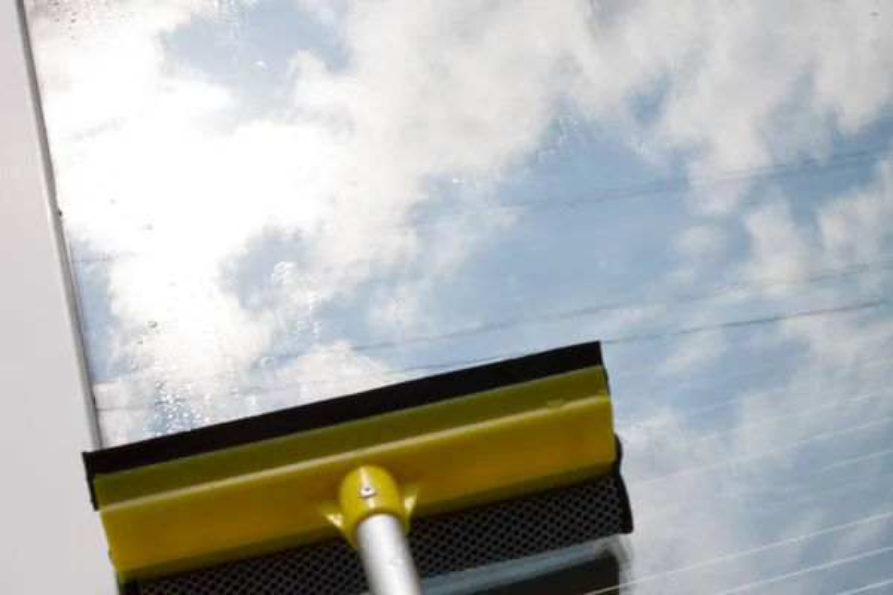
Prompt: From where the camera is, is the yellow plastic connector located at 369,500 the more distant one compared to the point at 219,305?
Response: no

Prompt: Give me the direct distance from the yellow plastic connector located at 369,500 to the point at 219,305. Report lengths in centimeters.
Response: roughly 21.0 centimetres

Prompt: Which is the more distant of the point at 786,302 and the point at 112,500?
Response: the point at 786,302

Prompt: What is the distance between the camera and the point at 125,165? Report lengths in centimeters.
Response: roughly 106.2 centimetres

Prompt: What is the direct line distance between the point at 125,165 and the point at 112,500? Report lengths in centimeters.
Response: roughly 28.1 centimetres

